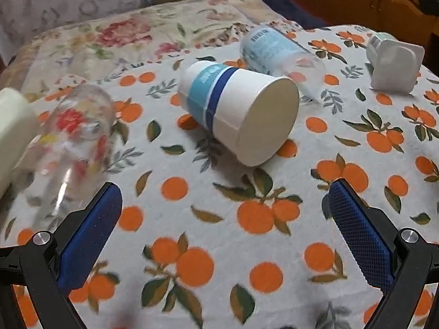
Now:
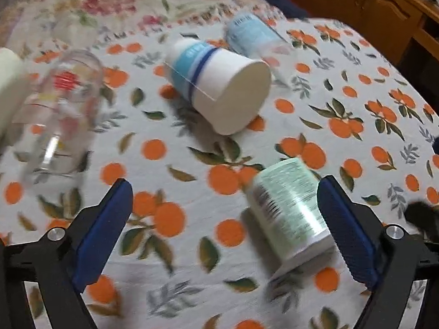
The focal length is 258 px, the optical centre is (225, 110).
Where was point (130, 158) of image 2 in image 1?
[149, 200]
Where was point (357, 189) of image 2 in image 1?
[405, 209]
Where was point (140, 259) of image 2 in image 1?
[165, 312]
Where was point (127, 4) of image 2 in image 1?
[142, 34]
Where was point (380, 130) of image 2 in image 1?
[421, 138]
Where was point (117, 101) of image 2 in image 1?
[132, 137]
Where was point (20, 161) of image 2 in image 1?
[32, 206]
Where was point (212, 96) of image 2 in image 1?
[233, 123]
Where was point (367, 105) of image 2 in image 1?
[404, 112]
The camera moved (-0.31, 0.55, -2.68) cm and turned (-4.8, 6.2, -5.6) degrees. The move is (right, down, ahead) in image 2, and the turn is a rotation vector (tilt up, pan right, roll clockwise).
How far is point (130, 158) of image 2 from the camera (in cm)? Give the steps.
Match in image 1: (149, 200)
Lens distortion: too large to triangulate
Estimated depth ≈ 20.4 cm
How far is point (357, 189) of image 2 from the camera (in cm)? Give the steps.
Match in image 1: (405, 209)
Lens distortion: too large to triangulate
Estimated depth ≈ 20.4 cm
